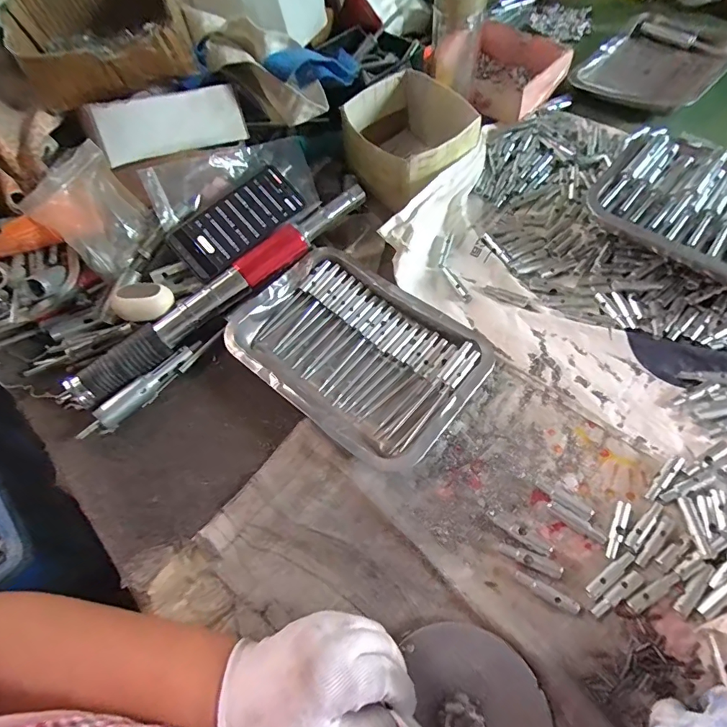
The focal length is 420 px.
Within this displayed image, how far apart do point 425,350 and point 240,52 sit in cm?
42.6

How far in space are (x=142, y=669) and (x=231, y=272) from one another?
369 millimetres

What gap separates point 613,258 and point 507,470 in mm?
298

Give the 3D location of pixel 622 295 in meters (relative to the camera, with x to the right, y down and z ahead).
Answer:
(0.293, -0.077, 0.480)

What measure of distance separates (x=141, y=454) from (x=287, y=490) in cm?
15.7

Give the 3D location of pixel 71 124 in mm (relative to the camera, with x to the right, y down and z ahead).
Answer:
(-316, -258, 458)

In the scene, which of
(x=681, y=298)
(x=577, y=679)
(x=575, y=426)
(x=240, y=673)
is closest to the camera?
(x=240, y=673)

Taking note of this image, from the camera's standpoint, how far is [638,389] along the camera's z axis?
43.1 centimetres

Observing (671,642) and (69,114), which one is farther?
(69,114)

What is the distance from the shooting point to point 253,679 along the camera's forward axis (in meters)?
0.27

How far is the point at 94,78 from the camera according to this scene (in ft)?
1.51

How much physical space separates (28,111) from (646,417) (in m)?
0.71

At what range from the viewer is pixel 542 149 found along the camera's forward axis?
603 millimetres

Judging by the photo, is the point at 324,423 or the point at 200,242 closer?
the point at 324,423

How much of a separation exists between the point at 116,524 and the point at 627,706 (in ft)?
1.46

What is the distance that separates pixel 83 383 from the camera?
43.9 cm

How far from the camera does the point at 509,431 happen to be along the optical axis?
424mm

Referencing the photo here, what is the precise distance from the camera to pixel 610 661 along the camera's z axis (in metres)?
0.33

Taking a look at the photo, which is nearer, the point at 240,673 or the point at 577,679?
the point at 240,673

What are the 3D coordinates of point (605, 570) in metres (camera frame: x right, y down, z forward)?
(0.201, 0.172, 0.352)

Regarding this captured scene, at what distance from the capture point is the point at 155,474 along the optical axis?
1.371 ft

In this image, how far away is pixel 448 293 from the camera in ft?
1.66

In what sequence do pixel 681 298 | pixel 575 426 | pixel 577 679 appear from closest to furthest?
pixel 577 679 → pixel 575 426 → pixel 681 298
